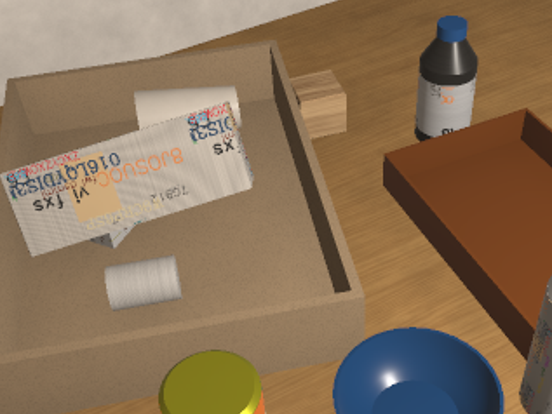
depth of the bowl at (418, 399)	606 millimeters.
true distance the box at (129, 180) to the bowl at (418, 399)	308 millimeters.
closer: the cylinder at (143, 282) or the bottle at (446, 80)	The cylinder.
depth reading for the box at (129, 180)	684 millimeters.
direct distance the cylinder at (143, 282)–the spot at (498, 287)	303 millimeters.
straight-line distance the bottle at (446, 80) to the spot at (472, 18)	303 millimeters.
point-to-point distance the spot at (262, 120)–the spot at (77, 213)	285 millimeters.
